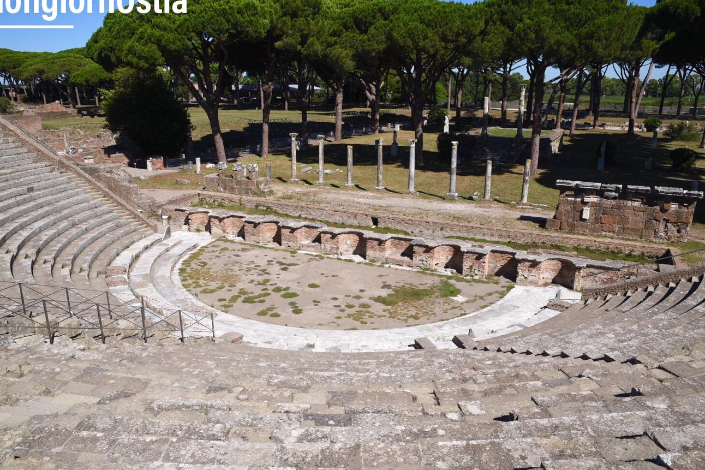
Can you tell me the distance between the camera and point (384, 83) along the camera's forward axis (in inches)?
2529

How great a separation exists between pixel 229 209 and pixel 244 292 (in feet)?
28.7

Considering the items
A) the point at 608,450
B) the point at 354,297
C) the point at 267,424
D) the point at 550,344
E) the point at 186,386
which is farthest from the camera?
the point at 354,297

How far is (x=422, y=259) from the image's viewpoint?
17.5m

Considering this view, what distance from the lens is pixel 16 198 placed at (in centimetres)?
1770

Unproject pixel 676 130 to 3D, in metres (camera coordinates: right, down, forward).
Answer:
(27.77, -8.99, 42.44)

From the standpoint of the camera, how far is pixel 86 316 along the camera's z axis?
1084 centimetres

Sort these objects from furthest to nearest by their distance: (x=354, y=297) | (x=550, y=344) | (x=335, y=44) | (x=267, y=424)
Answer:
(x=335, y=44) → (x=354, y=297) → (x=550, y=344) → (x=267, y=424)

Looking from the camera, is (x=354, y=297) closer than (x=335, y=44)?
Yes

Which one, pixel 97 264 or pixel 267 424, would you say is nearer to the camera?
pixel 267 424

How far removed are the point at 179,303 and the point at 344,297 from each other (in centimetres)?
484

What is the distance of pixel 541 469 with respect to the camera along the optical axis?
471 cm

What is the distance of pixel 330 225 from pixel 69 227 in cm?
978

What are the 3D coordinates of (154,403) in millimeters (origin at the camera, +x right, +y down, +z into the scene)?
(-2573, 2193, 6483)

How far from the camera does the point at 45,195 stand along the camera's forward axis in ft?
62.2

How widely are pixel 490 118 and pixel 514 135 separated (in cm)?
1526

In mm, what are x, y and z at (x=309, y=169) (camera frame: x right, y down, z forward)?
(-2781, -4201, 31789)

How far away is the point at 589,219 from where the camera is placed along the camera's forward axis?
18750 millimetres

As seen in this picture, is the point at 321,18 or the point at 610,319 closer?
the point at 610,319

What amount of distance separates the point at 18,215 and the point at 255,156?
21398 mm

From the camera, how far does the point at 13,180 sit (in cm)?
1882

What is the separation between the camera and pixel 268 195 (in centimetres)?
2530

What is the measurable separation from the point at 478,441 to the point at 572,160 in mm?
33258
